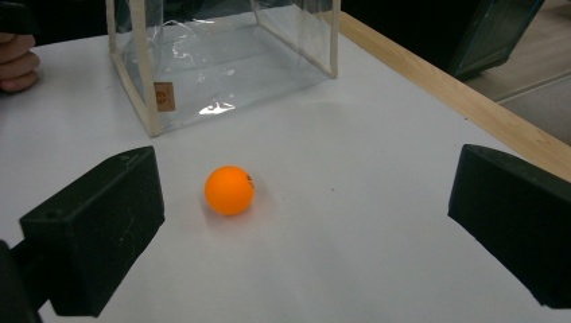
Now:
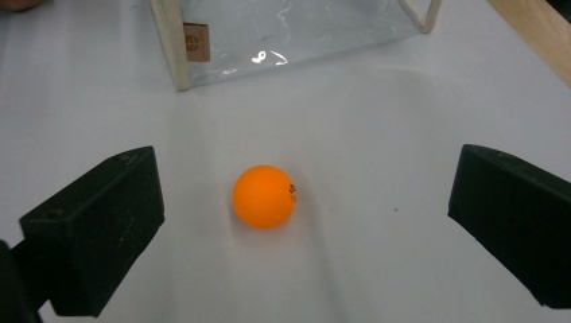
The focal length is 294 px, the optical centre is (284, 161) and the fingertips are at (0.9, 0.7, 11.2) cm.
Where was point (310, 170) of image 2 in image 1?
[263, 174]
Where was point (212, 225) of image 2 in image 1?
[190, 224]
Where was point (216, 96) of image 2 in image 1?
[182, 137]
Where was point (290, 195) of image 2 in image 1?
[248, 182]
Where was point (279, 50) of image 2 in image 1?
[227, 101]
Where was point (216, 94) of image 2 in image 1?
[182, 136]
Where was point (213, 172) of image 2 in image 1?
[186, 187]
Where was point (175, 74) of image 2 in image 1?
[148, 124]
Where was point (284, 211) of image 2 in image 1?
[245, 193]
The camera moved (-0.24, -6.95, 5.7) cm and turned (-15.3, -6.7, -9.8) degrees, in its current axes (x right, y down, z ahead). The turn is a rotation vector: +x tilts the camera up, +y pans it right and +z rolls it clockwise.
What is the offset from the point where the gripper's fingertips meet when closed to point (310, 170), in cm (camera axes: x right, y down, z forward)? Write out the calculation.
Match in image 1: (263, 174)
Lens distortion: small
Corrected for the turn = (263, 174) rotated by (15.3, 6.7, 9.8) degrees = (302, 94)
Shift in y = 94 - 170 = -76 px
Pixels from centre = 94 - 161 = -67 px
Depth = (focal length * move down - pixels from centre * move ahead) / shift = (294 * (-6.95) - (-67) * 5.7) / (-76) = (-2043.3 - (-381.9)) / (-76) = -1661.4 / (-76) = 21.9 cm
Right of the camera = (x - centre x) * depth / focal length = (310 - 284) * 21.9 / 294 = 1.9 cm
Down from the camera = (y - centre y) * depth / focal length = (170 - 161) * 21.9 / 294 = 0.7 cm
From the fingertips = (right, down, depth) - fingertips = (1.9, 0.7, 21.9) - (0.9, 0.7, 11.2) = (1.0, 0.0, 10.7) cm
Between the fingers? no
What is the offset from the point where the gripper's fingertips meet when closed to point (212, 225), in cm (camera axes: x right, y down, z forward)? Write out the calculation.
Match in image 1: (190, 224)
Lens distortion: small
Corrected for the turn = (190, 224) rotated by (15.3, 6.7, 9.8) degrees = (225, 131)
Shift in y = 131 - 225 = -94 px
Pixels from centre = 131 - 161 = -30 px
Depth = (focal length * move down - pixels from centre * move ahead) / shift = (294 * (-6.95) - (-30) * 5.7) / (-94) = (-2043.3 - (-171)) / (-94) = -1872.3 / (-94) = 19.9 cm
Right of the camera = (x - centre x) * depth / focal length = (212 - 284) * 19.9 / 294 = -4.9 cm
Down from the camera = (y - centre y) * depth / focal length = (225 - 161) * 19.9 / 294 = 4.3 cm
From the fingertips = (right, down, depth) - fingertips = (-4.9, 4.3, 19.9) - (0.9, 0.7, 11.2) = (-5.8, 3.6, 8.7) cm
Between the fingers? no
